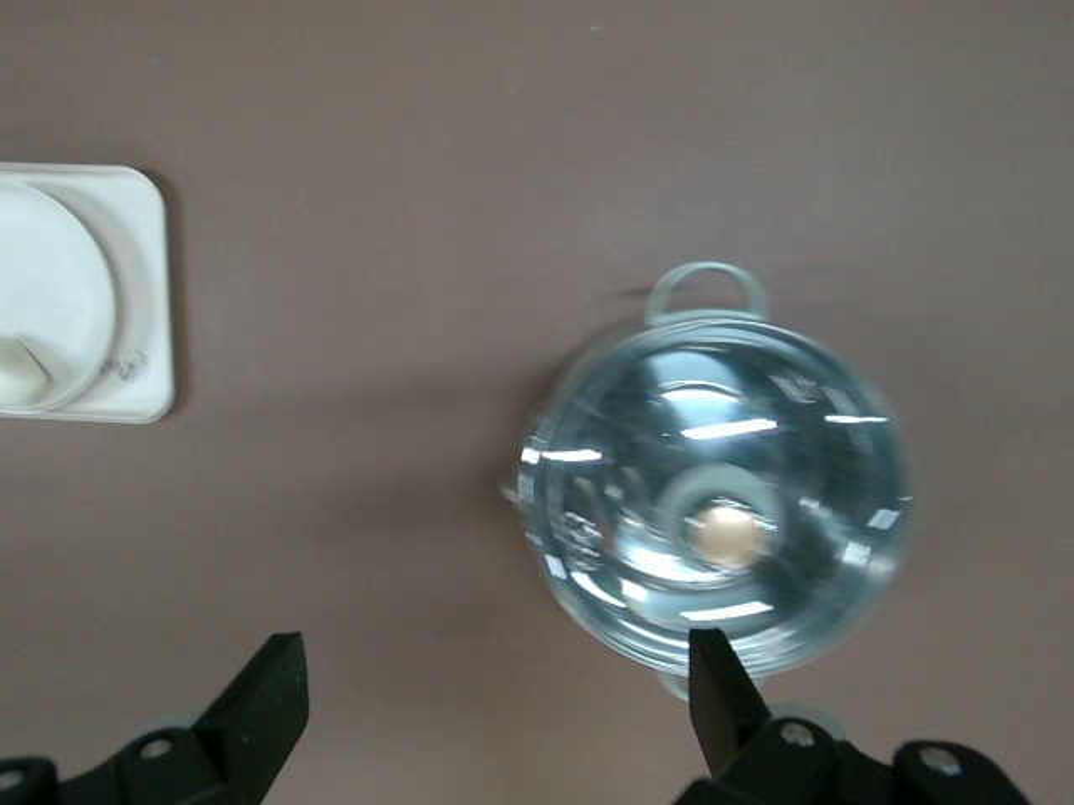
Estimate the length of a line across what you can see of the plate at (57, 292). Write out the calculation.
Physical size: about 18.2 cm
Edges: (57, 202), (57, 406)
Size in the image = 406 - 202 = 204 px
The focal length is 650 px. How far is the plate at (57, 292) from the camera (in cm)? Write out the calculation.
Distance = focal length * physical size / size in the image = 650 * 18.2 / 204 = 58.0 cm
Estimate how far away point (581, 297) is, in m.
0.538
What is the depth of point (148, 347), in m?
0.576
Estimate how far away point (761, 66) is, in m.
0.497
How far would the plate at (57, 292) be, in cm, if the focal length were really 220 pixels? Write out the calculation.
Distance = focal length * physical size / size in the image = 220 * 18.2 / 204 = 19.6 cm
